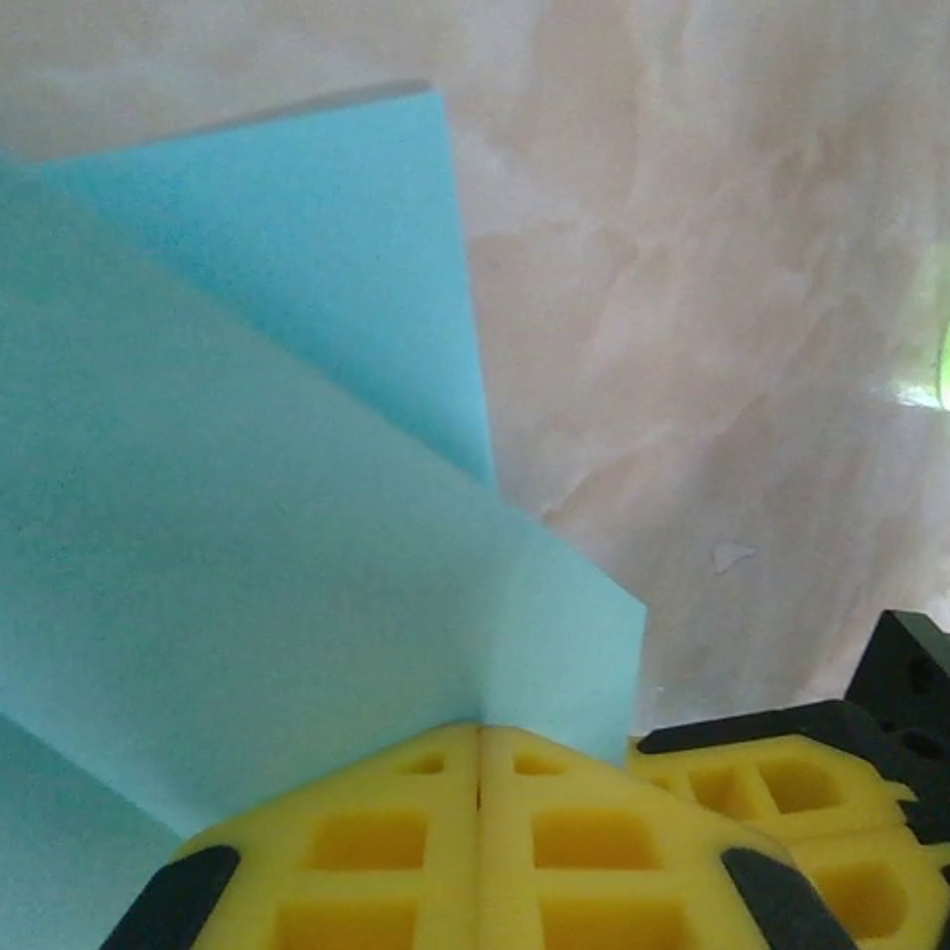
- offset from gripper axis to the paper at (x=315, y=218): 1.5 centimetres to the left, 6.2 centimetres up
- approach-axis distance from the jaw tips to the paper at (x=315, y=218): 0.7 centimetres
